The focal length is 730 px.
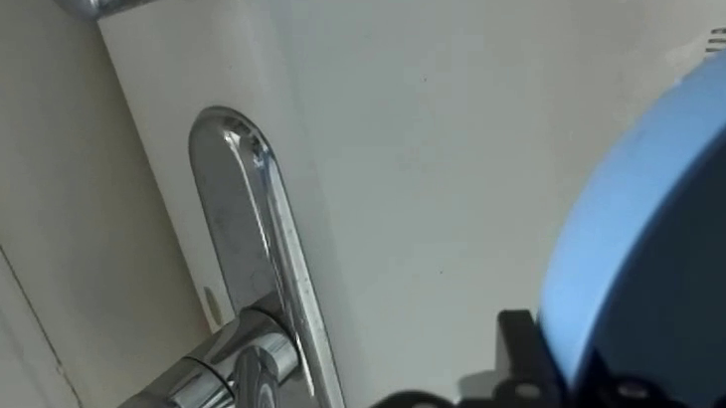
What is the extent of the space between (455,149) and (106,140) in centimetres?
19.9

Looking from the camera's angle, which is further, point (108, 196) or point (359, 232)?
point (108, 196)

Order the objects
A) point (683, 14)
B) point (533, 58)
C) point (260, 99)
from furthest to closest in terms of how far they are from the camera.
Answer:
point (533, 58)
point (683, 14)
point (260, 99)

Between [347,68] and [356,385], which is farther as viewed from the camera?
[356,385]

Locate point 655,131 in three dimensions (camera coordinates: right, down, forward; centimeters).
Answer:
(5.3, -1.3, 13.0)

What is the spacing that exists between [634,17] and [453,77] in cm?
10.4

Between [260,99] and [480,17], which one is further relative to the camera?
[480,17]

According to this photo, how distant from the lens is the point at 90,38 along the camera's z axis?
0.410m

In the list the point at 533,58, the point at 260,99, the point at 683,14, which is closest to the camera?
the point at 260,99

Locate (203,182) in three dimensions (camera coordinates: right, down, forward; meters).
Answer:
(-0.083, -0.011, 0.392)

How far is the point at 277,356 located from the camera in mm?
396

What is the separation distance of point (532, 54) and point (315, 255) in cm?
17.0

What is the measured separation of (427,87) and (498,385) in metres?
0.286

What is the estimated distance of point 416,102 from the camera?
1.296ft

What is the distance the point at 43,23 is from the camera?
0.396m

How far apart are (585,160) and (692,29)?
0.106m

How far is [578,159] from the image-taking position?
467 mm

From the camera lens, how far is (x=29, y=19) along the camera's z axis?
39.2 cm

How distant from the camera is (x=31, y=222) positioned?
419 mm

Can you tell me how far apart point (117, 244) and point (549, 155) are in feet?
0.898

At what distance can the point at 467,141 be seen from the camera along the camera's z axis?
1.400 feet

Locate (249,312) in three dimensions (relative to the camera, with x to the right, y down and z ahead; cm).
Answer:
(-6.4, 6.2, 41.3)

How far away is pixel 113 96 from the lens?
42.7cm
